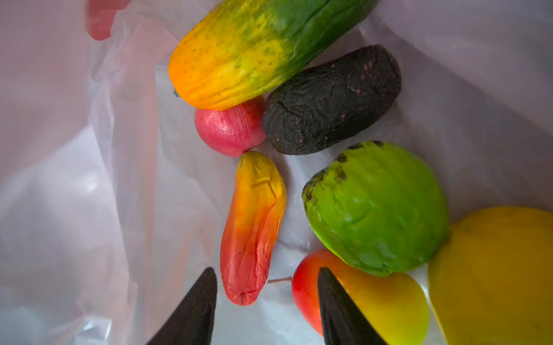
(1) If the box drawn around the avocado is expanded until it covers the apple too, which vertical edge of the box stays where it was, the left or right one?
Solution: Right
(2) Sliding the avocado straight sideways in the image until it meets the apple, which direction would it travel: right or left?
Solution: Left
